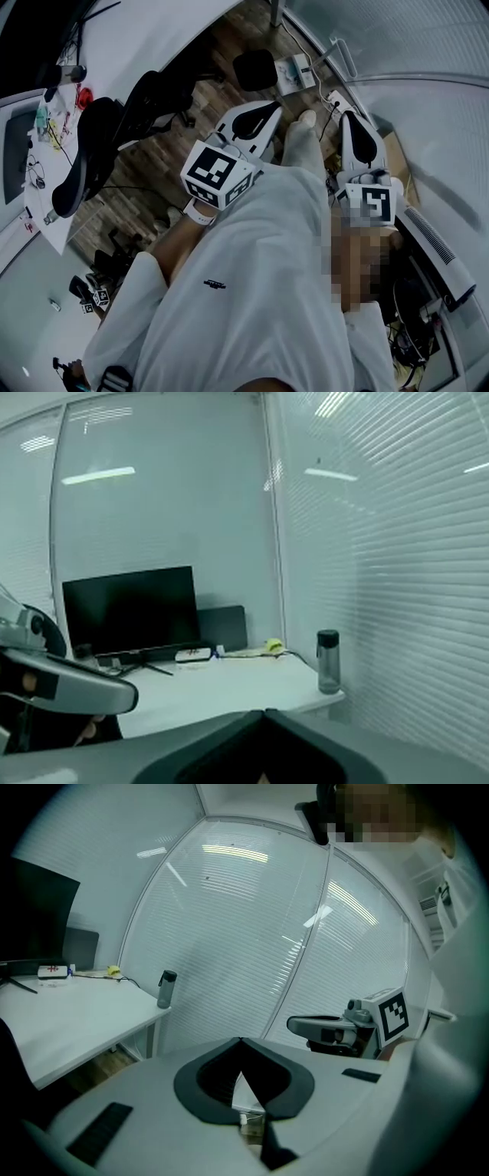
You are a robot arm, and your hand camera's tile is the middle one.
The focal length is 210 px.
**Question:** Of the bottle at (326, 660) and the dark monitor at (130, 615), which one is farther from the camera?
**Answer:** The dark monitor

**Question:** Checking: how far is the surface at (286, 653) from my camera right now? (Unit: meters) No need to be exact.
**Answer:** Roughly 1.01 m

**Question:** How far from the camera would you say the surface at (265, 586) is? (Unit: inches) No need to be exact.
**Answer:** Roughly 45 in

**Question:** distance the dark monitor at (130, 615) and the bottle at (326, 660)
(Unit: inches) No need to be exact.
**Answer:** Roughly 32 in

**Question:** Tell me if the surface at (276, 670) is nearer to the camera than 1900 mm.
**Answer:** Yes

